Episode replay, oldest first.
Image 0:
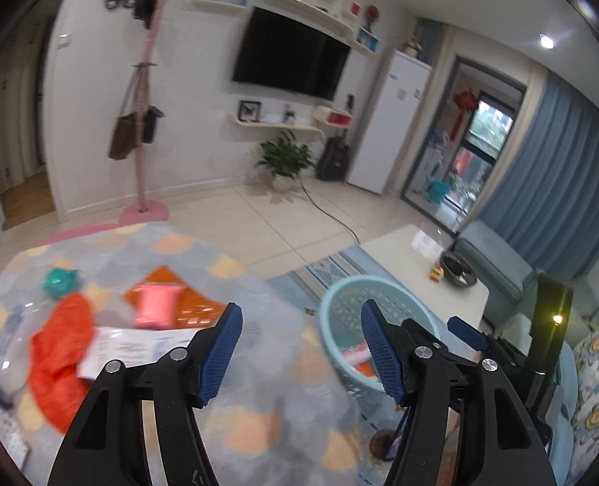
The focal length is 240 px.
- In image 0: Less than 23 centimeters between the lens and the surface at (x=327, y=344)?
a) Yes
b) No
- b
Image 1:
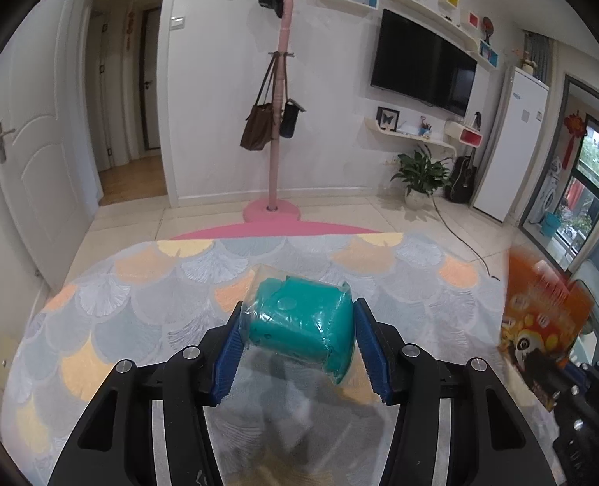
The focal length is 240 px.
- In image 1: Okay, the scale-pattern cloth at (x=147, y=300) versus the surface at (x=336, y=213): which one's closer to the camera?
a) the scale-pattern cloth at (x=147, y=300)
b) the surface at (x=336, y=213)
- a
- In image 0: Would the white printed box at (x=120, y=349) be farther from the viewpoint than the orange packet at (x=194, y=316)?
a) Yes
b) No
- b
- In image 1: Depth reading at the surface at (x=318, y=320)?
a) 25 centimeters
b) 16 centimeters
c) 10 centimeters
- c
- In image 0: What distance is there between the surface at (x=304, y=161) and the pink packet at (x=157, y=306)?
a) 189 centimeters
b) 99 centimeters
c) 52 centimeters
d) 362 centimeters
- a
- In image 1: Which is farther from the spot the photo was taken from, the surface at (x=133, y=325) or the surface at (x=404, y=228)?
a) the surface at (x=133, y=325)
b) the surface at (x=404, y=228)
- b
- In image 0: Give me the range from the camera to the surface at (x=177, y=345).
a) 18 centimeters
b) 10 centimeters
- a
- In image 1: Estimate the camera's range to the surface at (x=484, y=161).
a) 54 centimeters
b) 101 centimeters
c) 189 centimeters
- c
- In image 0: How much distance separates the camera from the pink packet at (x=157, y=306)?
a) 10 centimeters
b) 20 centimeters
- b
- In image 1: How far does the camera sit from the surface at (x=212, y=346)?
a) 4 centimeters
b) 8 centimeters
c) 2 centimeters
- b
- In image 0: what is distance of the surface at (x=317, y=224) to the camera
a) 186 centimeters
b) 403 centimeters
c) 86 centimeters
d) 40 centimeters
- a
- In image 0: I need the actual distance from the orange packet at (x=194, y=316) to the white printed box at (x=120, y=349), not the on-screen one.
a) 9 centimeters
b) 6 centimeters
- a
